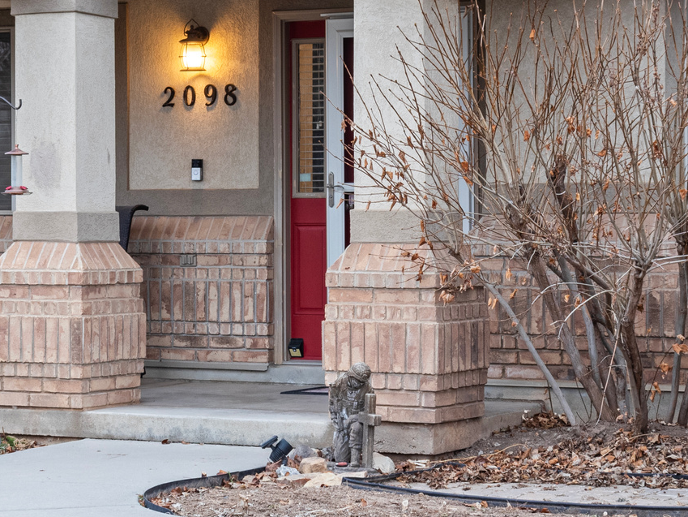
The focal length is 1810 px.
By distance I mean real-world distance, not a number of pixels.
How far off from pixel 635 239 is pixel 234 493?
8.67ft

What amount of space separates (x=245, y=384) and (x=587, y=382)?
9.91 ft

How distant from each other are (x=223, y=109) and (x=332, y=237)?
124cm

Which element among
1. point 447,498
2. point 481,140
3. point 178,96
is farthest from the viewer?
point 178,96

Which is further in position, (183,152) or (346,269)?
(183,152)

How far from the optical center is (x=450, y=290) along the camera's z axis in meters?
10.1

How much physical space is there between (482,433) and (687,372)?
4.28ft

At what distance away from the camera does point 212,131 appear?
41.9 feet

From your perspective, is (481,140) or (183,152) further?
(183,152)

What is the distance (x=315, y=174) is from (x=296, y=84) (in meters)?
0.65

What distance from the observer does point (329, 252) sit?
1237 cm

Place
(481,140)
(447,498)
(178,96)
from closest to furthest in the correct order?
(447,498)
(481,140)
(178,96)

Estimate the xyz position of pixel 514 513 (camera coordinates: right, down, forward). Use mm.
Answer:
(792, 1183, 8570)

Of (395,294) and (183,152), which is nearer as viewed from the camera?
(395,294)

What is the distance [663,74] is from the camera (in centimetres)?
1098

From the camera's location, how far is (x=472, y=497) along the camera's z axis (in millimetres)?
8836

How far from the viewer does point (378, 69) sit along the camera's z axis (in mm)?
10013

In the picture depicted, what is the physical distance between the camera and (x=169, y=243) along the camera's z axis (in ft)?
42.2

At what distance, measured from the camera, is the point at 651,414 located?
427 inches

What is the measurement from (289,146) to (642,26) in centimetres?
321

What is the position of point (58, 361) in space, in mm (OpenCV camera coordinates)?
(-1749, 630, 11118)

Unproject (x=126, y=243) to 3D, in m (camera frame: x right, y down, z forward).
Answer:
(-1.54, -0.11, 12.80)

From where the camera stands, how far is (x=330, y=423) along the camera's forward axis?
1008 cm
